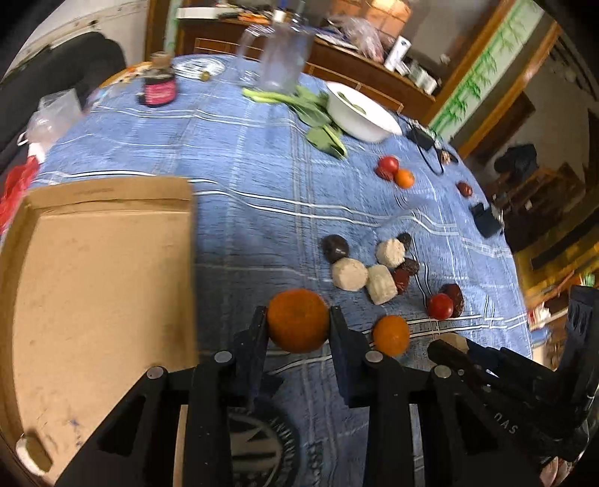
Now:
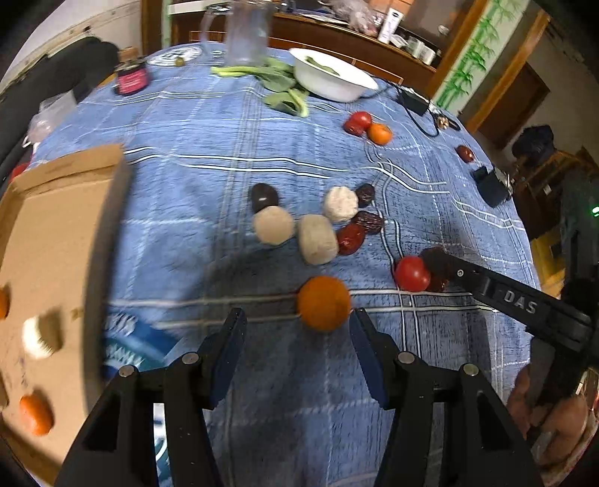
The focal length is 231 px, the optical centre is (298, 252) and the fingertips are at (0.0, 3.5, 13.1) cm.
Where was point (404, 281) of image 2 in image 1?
[435, 312]
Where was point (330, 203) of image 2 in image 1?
[386, 254]
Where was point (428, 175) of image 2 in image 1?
[442, 217]
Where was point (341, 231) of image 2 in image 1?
[395, 277]
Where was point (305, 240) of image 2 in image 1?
[376, 286]
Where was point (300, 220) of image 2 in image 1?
[369, 270]
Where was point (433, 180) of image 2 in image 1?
[446, 222]
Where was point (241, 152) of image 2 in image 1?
[301, 196]
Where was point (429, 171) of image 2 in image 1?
[443, 214]
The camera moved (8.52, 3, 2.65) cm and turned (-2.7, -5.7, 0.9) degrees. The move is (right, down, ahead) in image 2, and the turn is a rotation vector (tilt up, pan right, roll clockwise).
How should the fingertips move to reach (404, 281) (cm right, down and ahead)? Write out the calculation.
In image 1: (435, 312)
Lens distortion: too large to triangulate
Estimated depth ~ 17.5 cm
Right of the camera ~ 8.7 cm
Down from the camera ~ 2.4 cm
From the fingertips = (right, down, depth) - fingertips = (8.7, 2.4, 17.5) - (0.0, 3.5, 13.1) = (8.7, -1.1, 4.4) cm
Between the fingers? no
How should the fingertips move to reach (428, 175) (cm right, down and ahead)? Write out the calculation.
In image 1: (442, 217)
Lens distortion: too large to triangulate
Estimated depth ~ 26.1 cm
Right of the camera ~ 17.4 cm
Down from the camera ~ -10.3 cm
From the fingertips = (right, down, depth) - fingertips = (17.4, -10.3, 26.1) - (0.0, 3.5, 13.1) = (17.4, -13.8, 13.0) cm
Between the fingers? no
